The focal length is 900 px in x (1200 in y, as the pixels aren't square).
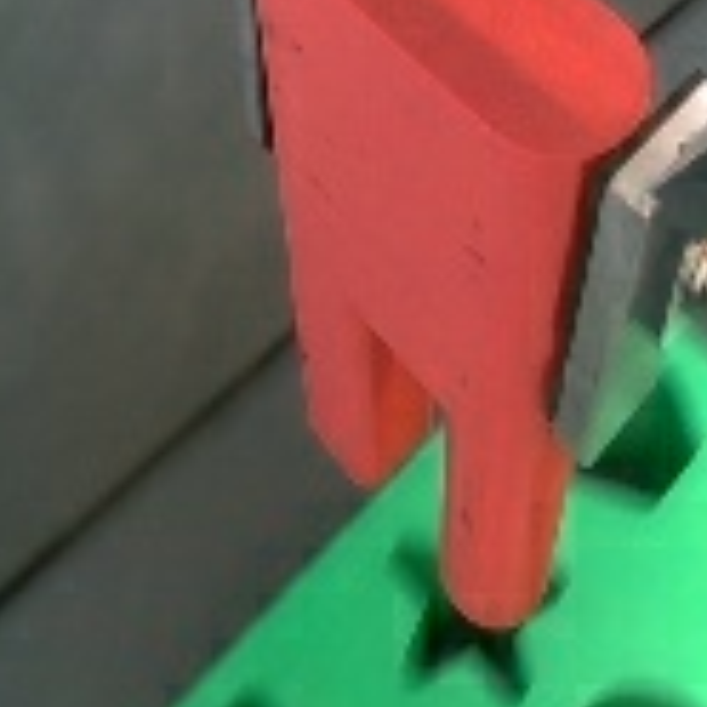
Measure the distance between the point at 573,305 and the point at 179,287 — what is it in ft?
0.894

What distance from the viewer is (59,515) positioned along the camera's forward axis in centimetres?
35.3

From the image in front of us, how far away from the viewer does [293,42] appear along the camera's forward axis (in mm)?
141

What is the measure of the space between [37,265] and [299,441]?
0.382 ft

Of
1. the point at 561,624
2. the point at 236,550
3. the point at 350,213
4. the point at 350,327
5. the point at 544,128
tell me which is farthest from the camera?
the point at 236,550

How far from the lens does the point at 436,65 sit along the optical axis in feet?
0.385

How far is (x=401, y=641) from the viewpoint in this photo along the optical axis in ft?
0.902

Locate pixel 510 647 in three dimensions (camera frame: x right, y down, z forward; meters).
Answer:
(0.055, 0.077, 0.306)

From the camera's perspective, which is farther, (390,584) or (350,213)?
(390,584)

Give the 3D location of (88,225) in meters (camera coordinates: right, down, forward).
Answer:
(-0.105, -0.038, 0.360)

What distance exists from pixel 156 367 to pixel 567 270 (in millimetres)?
275

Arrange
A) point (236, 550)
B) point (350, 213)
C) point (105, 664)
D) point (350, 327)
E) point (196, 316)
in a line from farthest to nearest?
point (196, 316)
point (236, 550)
point (105, 664)
point (350, 327)
point (350, 213)

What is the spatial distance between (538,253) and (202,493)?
26.9cm

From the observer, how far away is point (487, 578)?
6.99 inches

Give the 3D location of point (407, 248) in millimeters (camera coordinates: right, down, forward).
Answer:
(8, -12, 139)

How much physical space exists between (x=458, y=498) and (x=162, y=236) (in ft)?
0.773

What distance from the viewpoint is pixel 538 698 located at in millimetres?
263

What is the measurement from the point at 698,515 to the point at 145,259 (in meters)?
0.226

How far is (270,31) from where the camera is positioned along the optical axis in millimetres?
145

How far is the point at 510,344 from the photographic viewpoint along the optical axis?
0.430 feet

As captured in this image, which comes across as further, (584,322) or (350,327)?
(350,327)

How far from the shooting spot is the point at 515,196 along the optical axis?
113 millimetres
